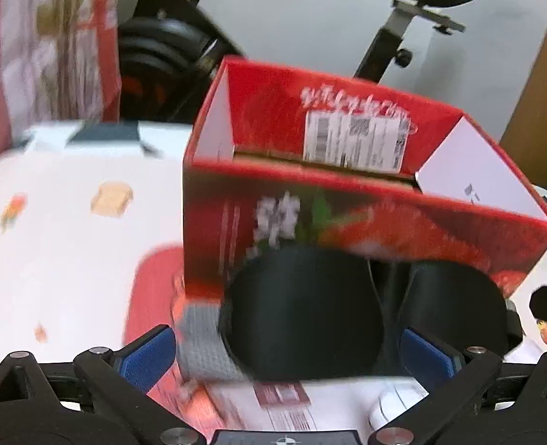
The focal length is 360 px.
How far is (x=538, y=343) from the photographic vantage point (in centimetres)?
30.0

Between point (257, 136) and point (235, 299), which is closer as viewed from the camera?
point (235, 299)

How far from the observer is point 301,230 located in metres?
0.24

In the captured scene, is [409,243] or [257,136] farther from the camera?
[257,136]

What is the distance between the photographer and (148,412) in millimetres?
65

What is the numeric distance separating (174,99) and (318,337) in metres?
0.83

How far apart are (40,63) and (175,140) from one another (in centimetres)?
26.4

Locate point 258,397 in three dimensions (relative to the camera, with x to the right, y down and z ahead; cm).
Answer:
(-1.1, 11.7, 22.6)

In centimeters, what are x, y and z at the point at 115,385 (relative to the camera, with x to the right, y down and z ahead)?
(-3.8, 3.8, 7.4)

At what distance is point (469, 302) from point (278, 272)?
5.74 inches

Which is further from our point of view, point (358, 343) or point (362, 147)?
point (362, 147)

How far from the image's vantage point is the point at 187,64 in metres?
0.82

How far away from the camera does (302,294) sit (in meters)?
0.22

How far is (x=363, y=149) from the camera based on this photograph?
1.451ft

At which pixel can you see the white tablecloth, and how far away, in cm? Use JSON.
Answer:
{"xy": [25, 255], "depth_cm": 28.4}

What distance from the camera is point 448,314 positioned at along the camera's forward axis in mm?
231

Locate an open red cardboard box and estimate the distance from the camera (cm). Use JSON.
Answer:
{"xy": [367, 226], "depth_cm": 23.7}

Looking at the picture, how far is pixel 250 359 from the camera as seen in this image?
21.1 cm

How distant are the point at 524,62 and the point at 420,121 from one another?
1.589 ft
